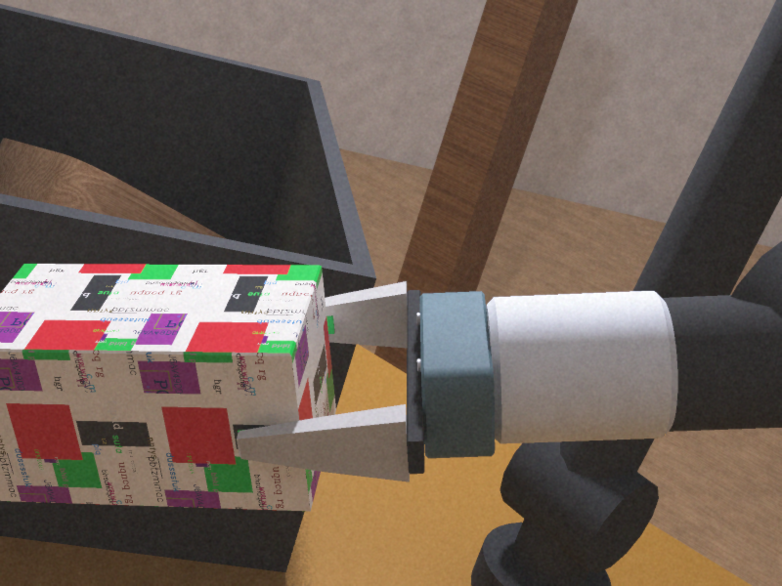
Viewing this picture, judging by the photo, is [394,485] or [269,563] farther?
[394,485]

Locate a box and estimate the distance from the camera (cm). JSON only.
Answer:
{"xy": [158, 382], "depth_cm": 41.3}

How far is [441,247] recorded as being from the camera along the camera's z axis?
246.0 cm

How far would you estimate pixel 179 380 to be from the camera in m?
0.411

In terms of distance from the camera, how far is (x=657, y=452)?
8.727 ft

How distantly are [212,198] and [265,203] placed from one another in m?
0.048

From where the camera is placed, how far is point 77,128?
967mm

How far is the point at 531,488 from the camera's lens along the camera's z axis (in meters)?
0.719

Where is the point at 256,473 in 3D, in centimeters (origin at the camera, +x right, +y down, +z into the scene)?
(-5.2, 7.0, 43.0)

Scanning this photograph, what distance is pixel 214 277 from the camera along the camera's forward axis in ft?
1.481

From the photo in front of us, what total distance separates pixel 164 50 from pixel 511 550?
20.01 inches

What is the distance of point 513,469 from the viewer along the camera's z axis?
72.8 cm

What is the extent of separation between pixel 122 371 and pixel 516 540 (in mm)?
412

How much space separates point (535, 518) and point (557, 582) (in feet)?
0.160

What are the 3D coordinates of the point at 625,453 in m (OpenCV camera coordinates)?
(0.147, 0.101, 0.696)

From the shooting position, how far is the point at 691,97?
13.651ft

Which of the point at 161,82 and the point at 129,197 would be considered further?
the point at 161,82

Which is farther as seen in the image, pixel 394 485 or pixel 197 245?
pixel 394 485
